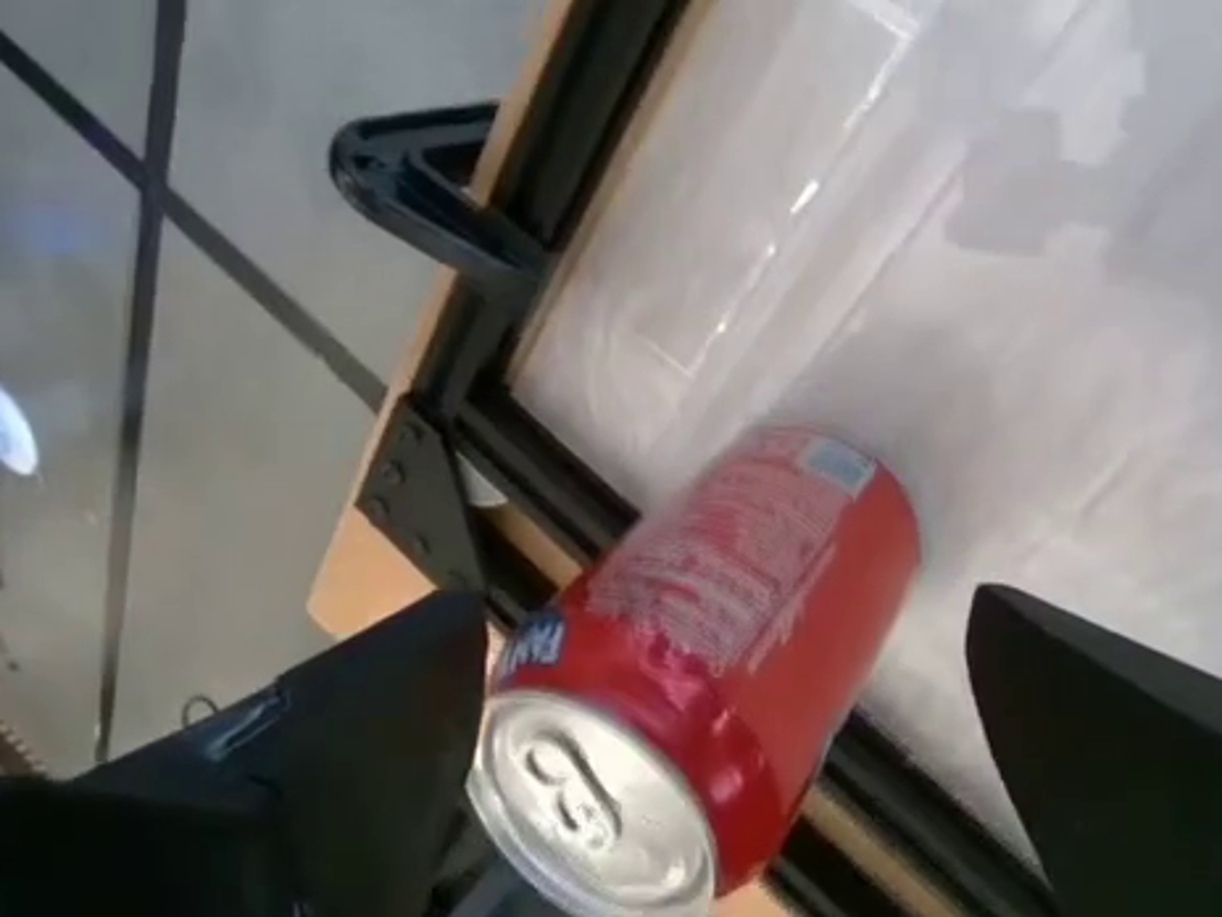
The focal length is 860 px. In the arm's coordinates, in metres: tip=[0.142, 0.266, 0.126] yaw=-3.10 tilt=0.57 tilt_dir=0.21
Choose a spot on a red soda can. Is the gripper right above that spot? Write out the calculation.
Red soda can: at (717, 670)
Where the gripper would land: (959, 369)
Gap right in the picture ≈ -0.013 m
Gap up in the picture ≈ -0.032 m
Picture right, in the arm's axes = (cos(yaw), sin(yaw)) = (cos(-3.10), sin(-3.10)) = (-0.999, -0.042)
Picture up, in the arm's axes = (-sin(yaw), cos(yaw)) = (0.042, -0.999)
Move = gap right × picture right + gap up × picture up = -0.013 × (-0.999, -0.042) + (-0.032) × (0.042, -0.999) = (0.012, 0.033) m
Target = tip + move = (0.142, 0.266) + (0.012, 0.033) = (0.154, 0.299) m
Distance to move = √(0.012² + 0.033²) = 0.035 m
Lined up (within 0.02 m)? 0.035 ≥ 0.02, so no
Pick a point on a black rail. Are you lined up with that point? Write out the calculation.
Black rail: at (567, 475)
Where the gripper would land: (959, 369)
Gap right in the picture ≈ -0.110 m
Gap up in the picture ≈ -0.050 m
Picture right, in the arm's axes = (cos(yaw), sin(yaw)) = (cos(-3.10), sin(-3.10)) = (-0.999, -0.042)
Picture up, in the arm's axes = (-sin(yaw), cos(yaw)) = (0.042, -0.999)
Move = gap right × picture right + gap up × picture up = -0.110 × (-0.999, -0.042) + (-0.050) × (0.042, -0.999) = (0.108, 0.055) m
Target = tip + move = (0.142, 0.266) + (0.108, 0.055) = (0.250, 0.321) m
Distance to move = √(0.108² + 0.055²) = 0.121 m
Lined up (within 0.02 m)? 0.121 ≥ 0.02, so no
